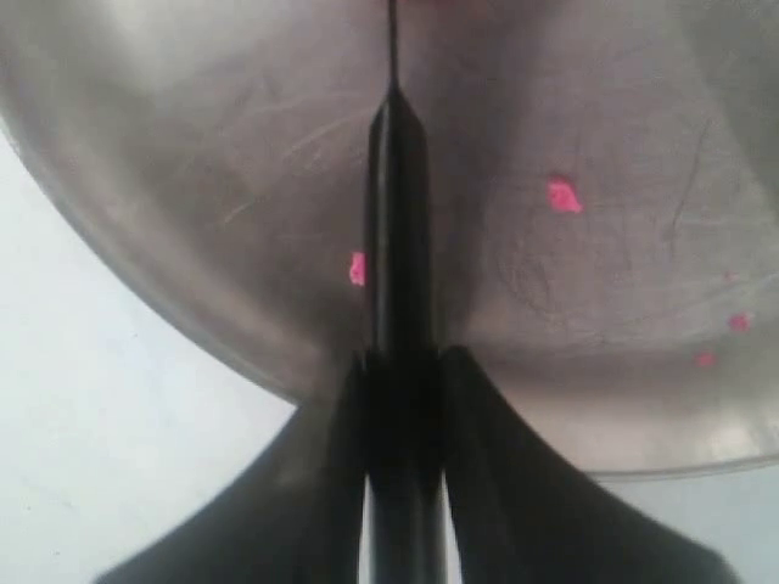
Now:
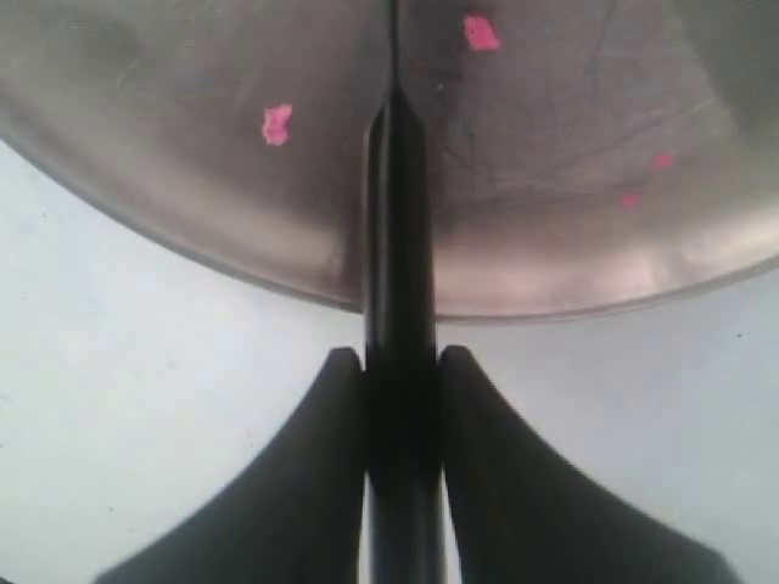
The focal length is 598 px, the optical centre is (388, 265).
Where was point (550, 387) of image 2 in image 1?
hidden
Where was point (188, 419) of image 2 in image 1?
hidden
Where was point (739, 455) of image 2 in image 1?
out of view
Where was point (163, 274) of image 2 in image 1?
[232, 411]
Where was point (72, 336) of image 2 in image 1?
[137, 465]
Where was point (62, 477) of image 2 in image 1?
out of view
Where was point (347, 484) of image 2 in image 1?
on the gripper
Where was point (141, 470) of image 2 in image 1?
out of view
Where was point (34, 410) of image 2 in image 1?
[90, 535]
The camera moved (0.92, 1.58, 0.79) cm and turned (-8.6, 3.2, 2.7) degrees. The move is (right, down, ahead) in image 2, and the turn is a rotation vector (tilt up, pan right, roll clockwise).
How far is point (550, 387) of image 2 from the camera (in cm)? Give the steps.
Same point in image 1: hidden, so can't triangulate
Estimated depth ≈ 17.7 cm
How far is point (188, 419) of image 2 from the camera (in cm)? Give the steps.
Same point in image 1: hidden, so can't triangulate
Estimated depth ≈ 19.0 cm
